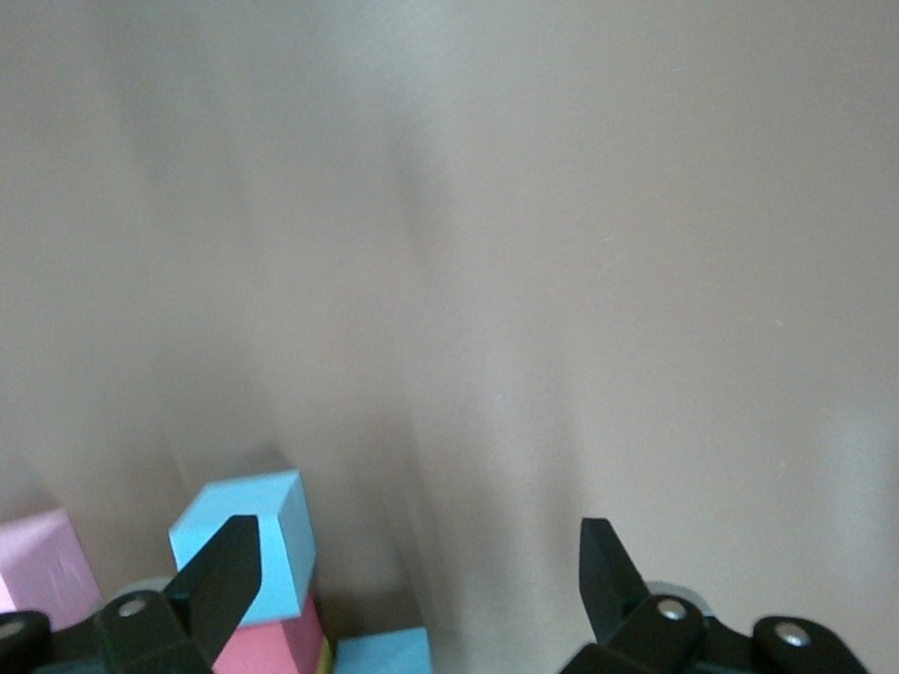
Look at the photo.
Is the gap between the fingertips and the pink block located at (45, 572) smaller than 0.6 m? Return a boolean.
True
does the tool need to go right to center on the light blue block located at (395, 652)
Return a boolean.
False
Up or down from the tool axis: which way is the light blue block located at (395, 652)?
You'd move down.
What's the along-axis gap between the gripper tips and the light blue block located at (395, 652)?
Close to 0.178 m.
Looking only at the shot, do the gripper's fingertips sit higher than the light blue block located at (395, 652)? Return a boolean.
True.
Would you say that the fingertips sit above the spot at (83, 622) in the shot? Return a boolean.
True.
